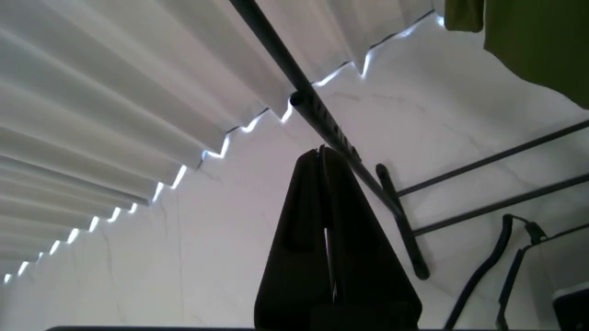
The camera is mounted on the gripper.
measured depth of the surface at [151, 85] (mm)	1189
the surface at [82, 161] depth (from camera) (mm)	1314
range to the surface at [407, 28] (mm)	1308
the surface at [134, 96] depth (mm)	1151
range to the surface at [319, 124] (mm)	482
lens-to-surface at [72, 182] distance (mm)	1349
